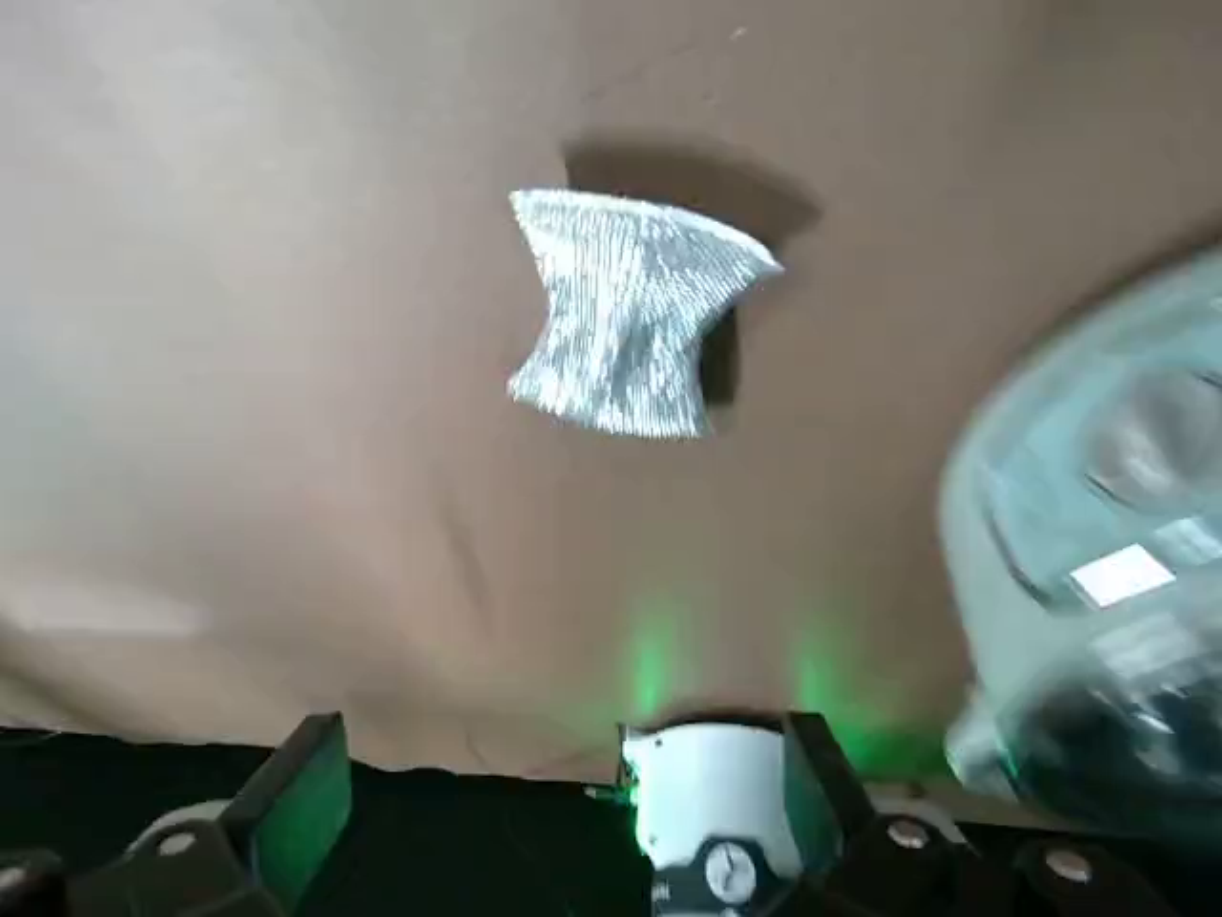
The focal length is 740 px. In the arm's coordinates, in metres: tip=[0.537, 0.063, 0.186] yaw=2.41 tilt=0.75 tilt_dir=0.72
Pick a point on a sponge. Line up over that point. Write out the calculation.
Sponge: at (631, 318)
Going straight down, the gripper lands at: (638, 274)
Error right in the image ≈ -0.003 m
Error up in the image ≈ -0.021 m
Image right, in the arm's axes = (cos(yaw), sin(yaw)) = (cos(2.41), sin(2.41)) = (-0.744, 0.668)
Image up, in the arm's axes = (-sin(yaw), cos(yaw)) = (-0.668, -0.744)
Move = error right · image right + error up · image up = -0.003 · (-0.744, 0.668) + (-0.021) · (-0.668, -0.744) = (0.016, 0.014) m
Target = tip + move = (0.537, 0.063) + (0.016, 0.014) = (0.553, 0.077) m
Length of the move = √(0.016² + 0.014²) = 0.021 m
Lined up already (within 0.02 m)? 0.021 ≥ 0.02, so no
